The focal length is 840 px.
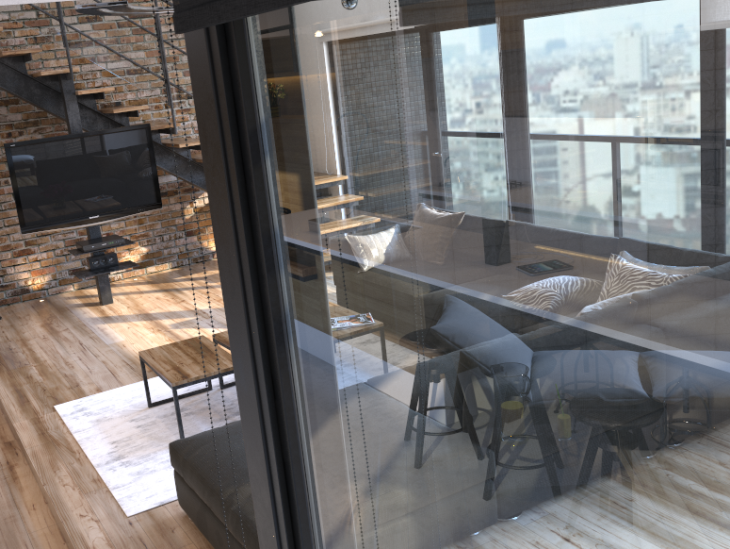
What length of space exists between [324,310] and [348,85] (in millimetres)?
353

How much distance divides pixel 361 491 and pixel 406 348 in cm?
32

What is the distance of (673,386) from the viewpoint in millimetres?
706

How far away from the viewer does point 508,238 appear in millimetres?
843

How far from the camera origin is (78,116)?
6.89 meters

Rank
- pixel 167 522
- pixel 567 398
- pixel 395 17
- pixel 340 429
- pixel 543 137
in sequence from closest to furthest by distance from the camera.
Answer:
pixel 543 137, pixel 567 398, pixel 395 17, pixel 340 429, pixel 167 522

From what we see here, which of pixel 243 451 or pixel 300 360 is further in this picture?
pixel 243 451

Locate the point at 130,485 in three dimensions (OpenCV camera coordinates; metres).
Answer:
(-1.12, 1.01, 3.97)

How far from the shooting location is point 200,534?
3.50m

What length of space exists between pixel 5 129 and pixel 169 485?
15.5 feet

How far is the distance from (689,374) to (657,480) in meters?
0.11

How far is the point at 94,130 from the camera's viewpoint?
731 cm

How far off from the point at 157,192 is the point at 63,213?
0.82 metres

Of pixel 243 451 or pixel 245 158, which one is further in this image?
pixel 243 451

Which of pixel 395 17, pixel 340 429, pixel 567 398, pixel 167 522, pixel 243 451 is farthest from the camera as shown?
pixel 167 522

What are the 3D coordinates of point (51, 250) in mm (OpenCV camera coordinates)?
(-2952, -226, 7725)

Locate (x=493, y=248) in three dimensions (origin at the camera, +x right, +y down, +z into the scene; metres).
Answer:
(0.13, -0.03, 0.87)

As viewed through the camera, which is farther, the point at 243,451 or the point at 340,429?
the point at 243,451

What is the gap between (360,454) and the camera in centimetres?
124

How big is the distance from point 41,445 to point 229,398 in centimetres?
107

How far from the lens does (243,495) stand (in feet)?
10.0

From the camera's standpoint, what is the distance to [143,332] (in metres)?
6.37

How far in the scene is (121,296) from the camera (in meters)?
7.50
